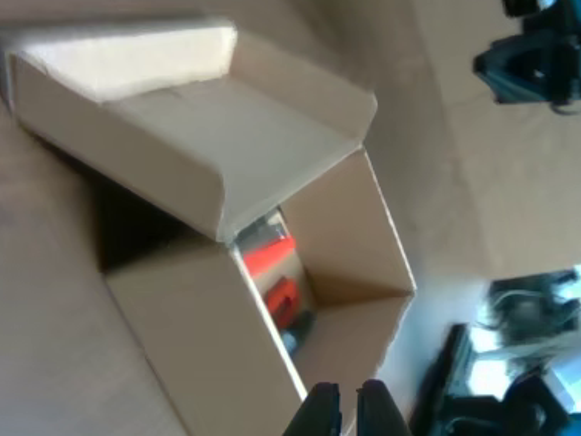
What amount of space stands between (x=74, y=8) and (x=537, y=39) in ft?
1.255

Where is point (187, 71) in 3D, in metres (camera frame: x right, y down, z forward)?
(-0.077, -0.111, 0.394)

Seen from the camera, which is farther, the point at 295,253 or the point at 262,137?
the point at 295,253

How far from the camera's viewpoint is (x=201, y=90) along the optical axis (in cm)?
39.2

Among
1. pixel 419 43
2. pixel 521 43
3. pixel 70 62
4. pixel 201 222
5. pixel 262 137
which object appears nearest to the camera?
pixel 201 222

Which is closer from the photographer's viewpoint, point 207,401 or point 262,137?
point 207,401

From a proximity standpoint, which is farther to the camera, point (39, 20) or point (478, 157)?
point (478, 157)

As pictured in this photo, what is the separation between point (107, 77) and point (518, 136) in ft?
2.846

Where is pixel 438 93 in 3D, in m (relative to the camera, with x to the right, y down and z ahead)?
(0.308, -0.259, 1.017)

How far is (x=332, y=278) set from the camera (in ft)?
1.507

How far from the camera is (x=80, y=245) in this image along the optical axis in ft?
0.989

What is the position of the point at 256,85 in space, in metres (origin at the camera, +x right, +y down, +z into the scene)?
(-0.027, -0.110, 0.425)

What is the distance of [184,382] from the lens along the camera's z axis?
1.014 feet

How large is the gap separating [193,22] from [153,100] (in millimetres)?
111

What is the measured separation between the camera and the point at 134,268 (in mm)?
291

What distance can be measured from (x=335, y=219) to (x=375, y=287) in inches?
2.83

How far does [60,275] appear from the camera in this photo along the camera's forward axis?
0.288 meters

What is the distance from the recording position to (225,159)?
0.309 metres

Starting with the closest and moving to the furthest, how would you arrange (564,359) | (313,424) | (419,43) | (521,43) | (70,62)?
(313,424) → (70,62) → (521,43) → (564,359) → (419,43)

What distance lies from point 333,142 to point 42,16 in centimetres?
20.0

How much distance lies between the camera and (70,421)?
27.2 cm

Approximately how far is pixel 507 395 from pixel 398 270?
26.3cm

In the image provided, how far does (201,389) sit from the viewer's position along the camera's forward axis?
302 millimetres
